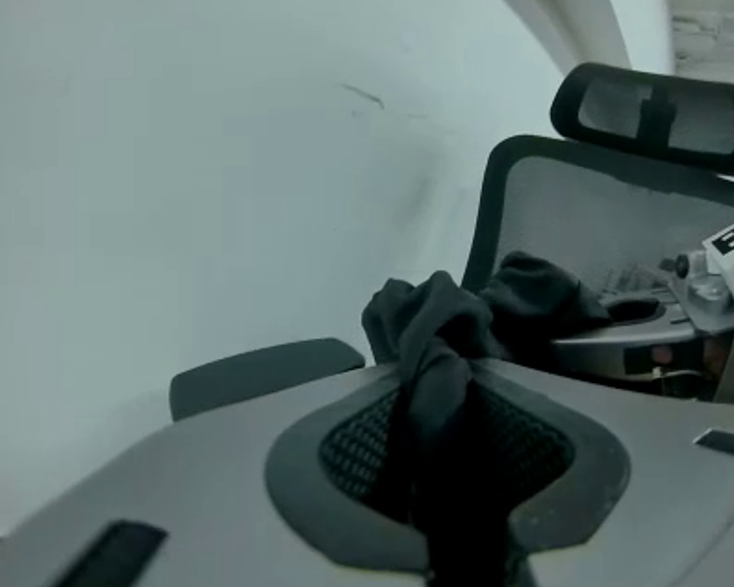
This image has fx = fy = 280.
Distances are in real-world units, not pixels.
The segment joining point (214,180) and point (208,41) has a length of 6.1 inches.
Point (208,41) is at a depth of 8.4 inches.
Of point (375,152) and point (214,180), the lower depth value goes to point (214,180).
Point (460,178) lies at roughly 19.3 inches from the camera.
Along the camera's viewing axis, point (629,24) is 13.2 inches out.
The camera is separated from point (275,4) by 8.5 inches.
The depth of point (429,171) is 17.5 inches.
